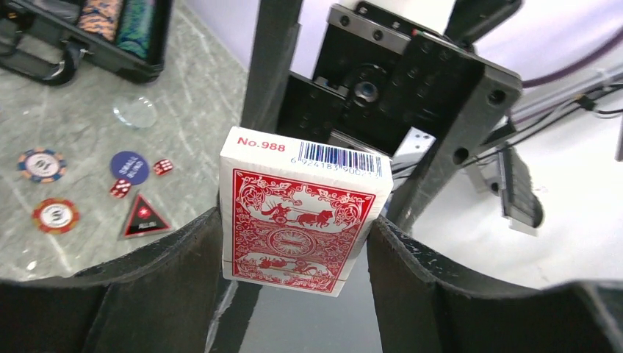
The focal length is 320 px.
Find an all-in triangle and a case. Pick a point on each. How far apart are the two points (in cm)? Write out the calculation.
All-in triangle: pixel (145, 223), depth ≈ 39.9 cm
Case: pixel (48, 23), depth ≈ 36.7 cm
Offset across the image ≈ 25.7 cm
Depth offset = 39.9 - 36.7 = 3.2 cm
Straight-line distance = √(offset across the image² + depth offset²) = √(25.7² + 3.2²) = 25.9 cm
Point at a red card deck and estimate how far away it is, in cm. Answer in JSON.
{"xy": [305, 190], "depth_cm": 12.0}
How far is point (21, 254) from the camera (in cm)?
30.6
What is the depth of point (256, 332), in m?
0.46
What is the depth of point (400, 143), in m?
0.21
